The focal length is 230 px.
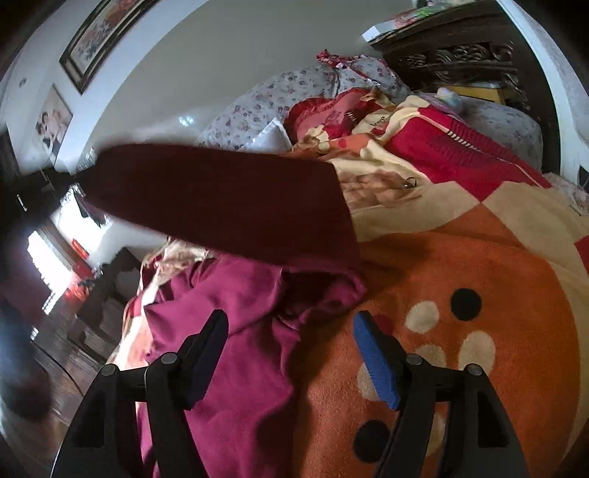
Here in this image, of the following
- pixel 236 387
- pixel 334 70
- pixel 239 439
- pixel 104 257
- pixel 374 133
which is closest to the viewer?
pixel 239 439

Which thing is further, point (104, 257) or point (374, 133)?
point (104, 257)

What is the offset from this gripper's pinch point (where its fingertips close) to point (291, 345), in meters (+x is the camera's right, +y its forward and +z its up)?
(0.000, 0.071, -0.050)

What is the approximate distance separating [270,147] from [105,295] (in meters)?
1.72

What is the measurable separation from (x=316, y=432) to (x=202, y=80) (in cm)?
151.8

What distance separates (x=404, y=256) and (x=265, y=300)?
15.3 cm

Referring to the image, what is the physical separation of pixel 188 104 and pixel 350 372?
4.898 ft

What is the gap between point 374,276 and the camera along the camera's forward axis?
0.22m

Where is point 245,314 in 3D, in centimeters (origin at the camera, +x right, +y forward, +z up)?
(-4.9, 23.8, -6.6)

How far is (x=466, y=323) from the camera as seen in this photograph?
13.0cm

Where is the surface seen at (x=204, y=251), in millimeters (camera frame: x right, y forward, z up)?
(-219, 548, 6)

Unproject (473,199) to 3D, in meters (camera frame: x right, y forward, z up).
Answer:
(0.214, 0.194, 0.064)

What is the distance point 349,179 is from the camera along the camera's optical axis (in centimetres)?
39.3

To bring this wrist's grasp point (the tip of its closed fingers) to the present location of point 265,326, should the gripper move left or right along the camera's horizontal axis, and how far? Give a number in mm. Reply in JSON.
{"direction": "left", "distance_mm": 27}

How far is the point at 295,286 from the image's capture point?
23.0 centimetres

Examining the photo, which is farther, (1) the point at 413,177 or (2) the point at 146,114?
(2) the point at 146,114

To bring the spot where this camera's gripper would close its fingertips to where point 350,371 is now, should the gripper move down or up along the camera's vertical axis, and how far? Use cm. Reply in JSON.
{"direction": "down", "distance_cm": 6.0}

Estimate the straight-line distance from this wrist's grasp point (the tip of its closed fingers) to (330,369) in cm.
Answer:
8.5

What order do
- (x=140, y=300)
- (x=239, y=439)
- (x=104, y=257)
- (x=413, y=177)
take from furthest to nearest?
1. (x=104, y=257)
2. (x=140, y=300)
3. (x=413, y=177)
4. (x=239, y=439)

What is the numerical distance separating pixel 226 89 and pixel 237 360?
1.36 meters

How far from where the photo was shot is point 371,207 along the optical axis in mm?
279

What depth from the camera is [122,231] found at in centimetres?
161.8

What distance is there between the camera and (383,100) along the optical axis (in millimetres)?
614

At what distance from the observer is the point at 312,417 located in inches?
5.86

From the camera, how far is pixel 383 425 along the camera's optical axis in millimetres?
115

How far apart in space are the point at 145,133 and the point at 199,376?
164.9 centimetres
